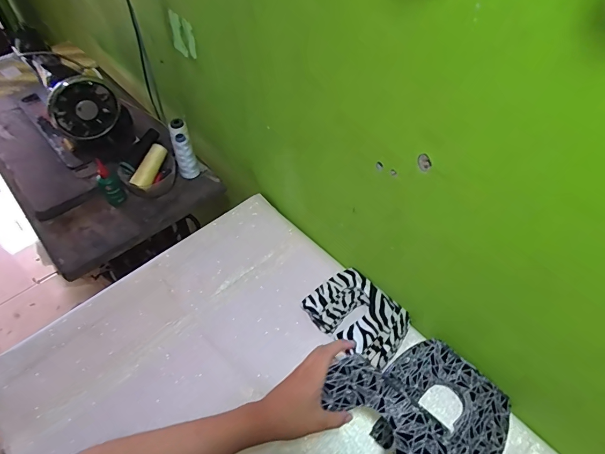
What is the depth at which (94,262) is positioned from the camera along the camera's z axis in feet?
2.652

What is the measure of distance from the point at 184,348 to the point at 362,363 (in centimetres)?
34.8

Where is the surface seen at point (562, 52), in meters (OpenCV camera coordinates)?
(0.208, -0.139, 0.303)

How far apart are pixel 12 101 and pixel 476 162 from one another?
1.271 meters

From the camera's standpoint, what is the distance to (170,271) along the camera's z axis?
754 millimetres

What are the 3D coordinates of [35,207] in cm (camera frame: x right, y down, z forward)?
(-58.7, -4.2, 83.3)

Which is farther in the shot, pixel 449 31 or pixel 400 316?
pixel 400 316

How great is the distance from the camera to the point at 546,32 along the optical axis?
302 millimetres

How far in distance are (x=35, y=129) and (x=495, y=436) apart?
1.284 metres

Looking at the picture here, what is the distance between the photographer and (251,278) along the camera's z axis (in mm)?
761

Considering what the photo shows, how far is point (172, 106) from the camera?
100.9 centimetres

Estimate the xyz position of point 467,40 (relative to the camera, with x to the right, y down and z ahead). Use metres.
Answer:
(0.153, -0.173, 0.352)

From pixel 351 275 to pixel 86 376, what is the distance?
0.494m

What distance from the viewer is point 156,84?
99.0 cm

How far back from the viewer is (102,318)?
2.312ft

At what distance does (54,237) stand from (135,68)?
28.19 inches

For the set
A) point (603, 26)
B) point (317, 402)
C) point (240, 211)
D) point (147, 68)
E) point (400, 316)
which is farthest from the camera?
point (147, 68)

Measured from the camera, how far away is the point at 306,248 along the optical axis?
80.9 centimetres

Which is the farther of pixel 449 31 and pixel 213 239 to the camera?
pixel 213 239

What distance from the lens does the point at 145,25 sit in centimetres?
88.8

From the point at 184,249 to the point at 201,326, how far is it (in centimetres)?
16.9

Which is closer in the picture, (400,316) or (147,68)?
(400,316)

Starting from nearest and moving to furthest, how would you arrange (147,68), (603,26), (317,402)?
(603,26) < (317,402) < (147,68)
